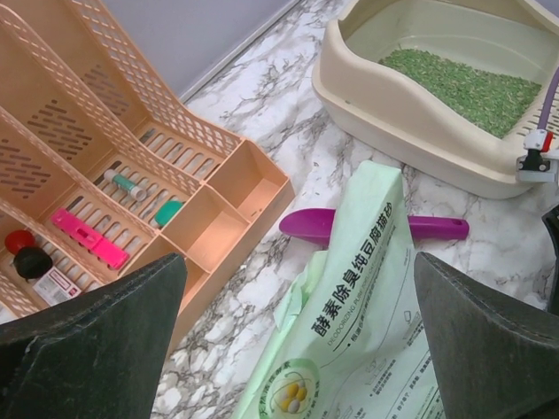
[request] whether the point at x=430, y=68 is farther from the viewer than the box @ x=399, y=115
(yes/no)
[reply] Yes
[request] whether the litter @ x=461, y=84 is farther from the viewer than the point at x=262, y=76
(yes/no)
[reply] No
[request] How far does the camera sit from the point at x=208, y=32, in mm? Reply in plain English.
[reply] From where the picture was taken, the point at x=208, y=32 is about 722 mm away.
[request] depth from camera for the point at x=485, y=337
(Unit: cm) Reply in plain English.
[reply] From the viewpoint of this photo, the point at x=485, y=337 is 8.4 cm away.
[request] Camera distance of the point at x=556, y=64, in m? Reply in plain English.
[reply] The camera sees the point at x=556, y=64 at a depth of 0.477 m.
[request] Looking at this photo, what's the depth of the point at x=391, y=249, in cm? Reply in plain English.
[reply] The range from the camera to the point at x=391, y=249 is 30.5 cm.
